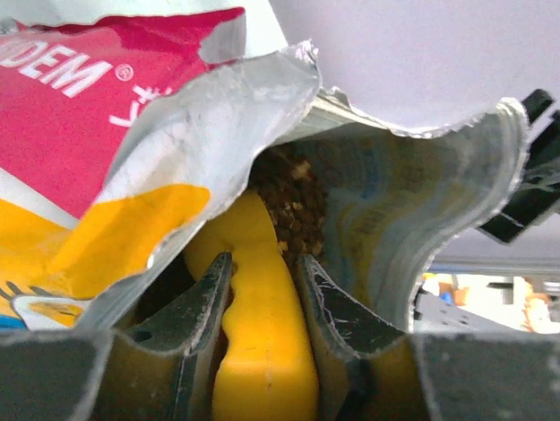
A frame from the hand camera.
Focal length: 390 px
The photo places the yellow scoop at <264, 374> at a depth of 8 cm.
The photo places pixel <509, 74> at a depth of 58 cm.
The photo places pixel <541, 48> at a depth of 54 cm.
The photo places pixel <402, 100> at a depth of 68 cm.
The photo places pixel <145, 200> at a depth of 11 cm.
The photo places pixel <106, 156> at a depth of 15 cm.
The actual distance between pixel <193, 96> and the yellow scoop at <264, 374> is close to 7 cm.
